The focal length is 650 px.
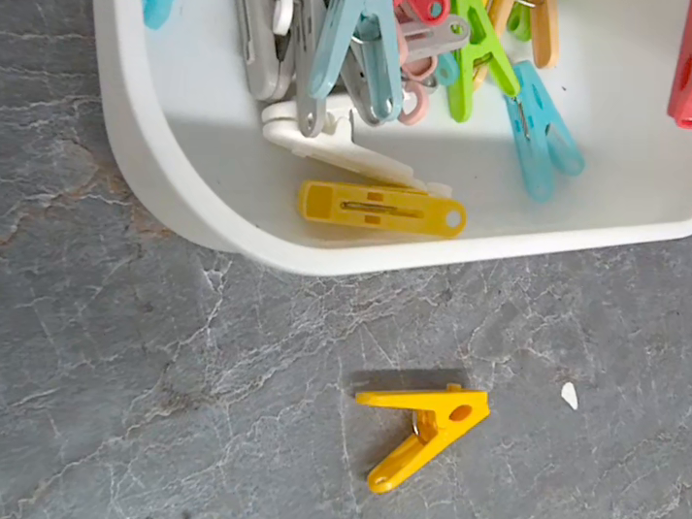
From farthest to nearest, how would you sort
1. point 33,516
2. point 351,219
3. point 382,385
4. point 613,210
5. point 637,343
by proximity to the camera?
1. point 637,343
2. point 613,210
3. point 382,385
4. point 351,219
5. point 33,516

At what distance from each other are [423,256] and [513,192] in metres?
0.128

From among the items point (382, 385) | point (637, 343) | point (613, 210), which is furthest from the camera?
point (637, 343)

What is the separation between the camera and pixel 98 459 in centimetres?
18.1

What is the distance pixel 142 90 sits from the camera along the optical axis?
129mm

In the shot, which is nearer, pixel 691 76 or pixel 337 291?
pixel 691 76

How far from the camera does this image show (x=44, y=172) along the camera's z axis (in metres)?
0.177

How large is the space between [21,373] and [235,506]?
0.241ft

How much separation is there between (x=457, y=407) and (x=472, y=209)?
73 mm

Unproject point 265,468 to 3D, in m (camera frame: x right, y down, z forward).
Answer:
(-0.025, 0.061, 0.209)

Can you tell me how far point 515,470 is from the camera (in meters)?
0.272

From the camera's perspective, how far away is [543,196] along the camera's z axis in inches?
11.08

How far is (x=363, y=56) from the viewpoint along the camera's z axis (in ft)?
0.673

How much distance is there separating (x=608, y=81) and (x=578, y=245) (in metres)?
0.123

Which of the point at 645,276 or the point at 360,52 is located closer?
the point at 360,52

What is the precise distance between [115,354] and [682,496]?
291 millimetres

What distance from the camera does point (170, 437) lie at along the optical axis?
193 mm

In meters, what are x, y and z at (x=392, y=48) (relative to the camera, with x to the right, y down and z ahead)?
(0.015, -0.062, 0.199)

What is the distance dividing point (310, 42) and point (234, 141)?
0.125 ft

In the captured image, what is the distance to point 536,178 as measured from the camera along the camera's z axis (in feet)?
0.922

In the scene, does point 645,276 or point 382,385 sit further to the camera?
point 645,276

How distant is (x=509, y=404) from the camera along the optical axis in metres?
0.273

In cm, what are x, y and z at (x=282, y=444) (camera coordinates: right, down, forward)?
(-2.0, 5.5, 21.3)
